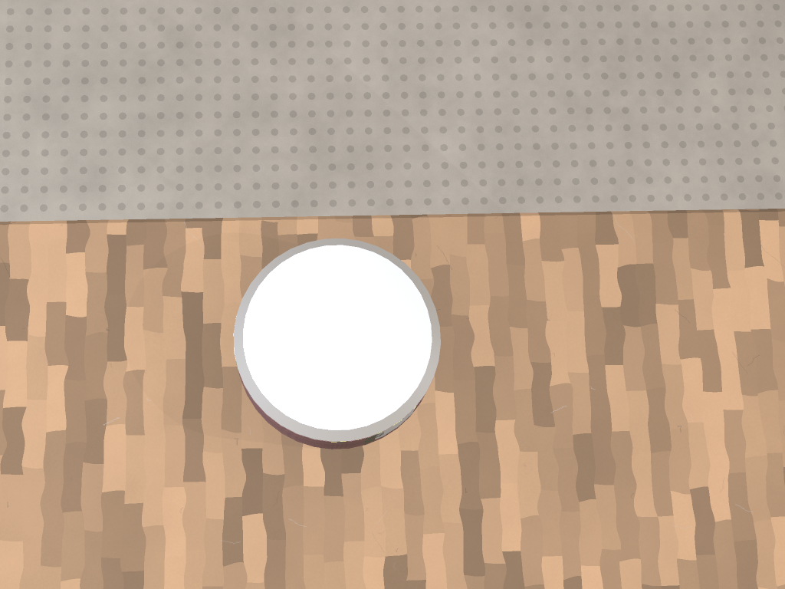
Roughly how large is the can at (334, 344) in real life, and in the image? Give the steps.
Actual size ≈ 8.6 cm
Edge pixels: (288, 436), (382, 249)
Size in the image = √((382 - 288)² + (436 - 249)²) = 209 px
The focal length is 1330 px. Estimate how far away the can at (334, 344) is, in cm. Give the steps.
Distance from the camera = focal length · actual size / size in the image = 1330 · 8.6 / 209 = 54.7 cm
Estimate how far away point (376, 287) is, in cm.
54.8
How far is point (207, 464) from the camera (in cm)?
56.2
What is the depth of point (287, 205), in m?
1.446
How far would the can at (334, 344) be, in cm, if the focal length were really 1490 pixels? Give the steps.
Distance from the camera = focal length · actual size / size in the image = 1490 · 8.6 / 209 = 61.3 cm
